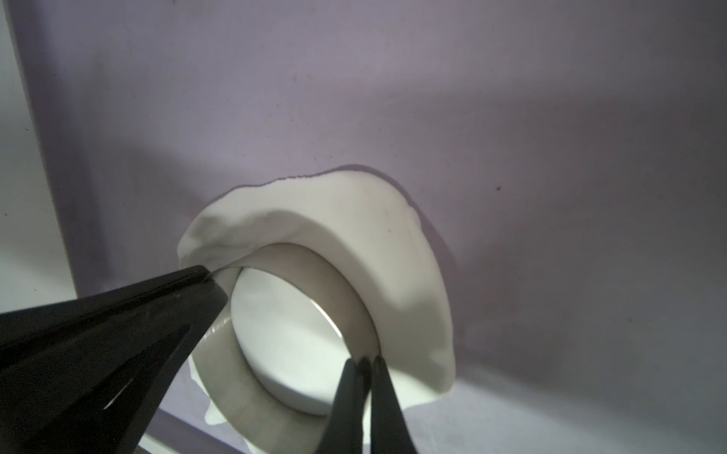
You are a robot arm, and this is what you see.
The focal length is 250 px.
Question: hey which is further back, the point at x=244, y=339 or the point at x=350, y=100
Answer: the point at x=244, y=339

Question: The point at x=404, y=349 is how far from the camera? No need to be exact. Spell it out.
Answer: eighty-seven millimetres

Question: Tell me the distance from the viewpoint to the point at x=665, y=198. No need to be exact. Spell it out.
Answer: fifty-nine millimetres

Question: Compute the depth of the point at x=494, y=379 in camera coordinates. No need to be exact. Spell it out.
Answer: eighty millimetres

Question: What is the depth value of the point at x=269, y=170? No need to be exact. Spell it out.
Answer: eighty-six millimetres

